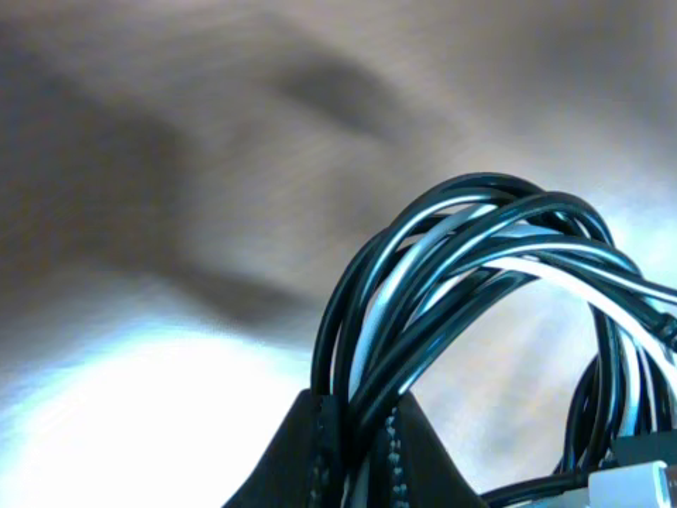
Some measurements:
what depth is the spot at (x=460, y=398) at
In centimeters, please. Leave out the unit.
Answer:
20.6
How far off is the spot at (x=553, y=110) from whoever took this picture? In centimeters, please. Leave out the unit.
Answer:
22.6
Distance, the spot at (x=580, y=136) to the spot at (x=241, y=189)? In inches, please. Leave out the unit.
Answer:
7.5
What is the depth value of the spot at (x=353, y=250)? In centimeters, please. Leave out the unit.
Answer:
16.9
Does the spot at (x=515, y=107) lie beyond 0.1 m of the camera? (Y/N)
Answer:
Y
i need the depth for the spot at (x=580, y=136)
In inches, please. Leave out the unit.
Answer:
9.5
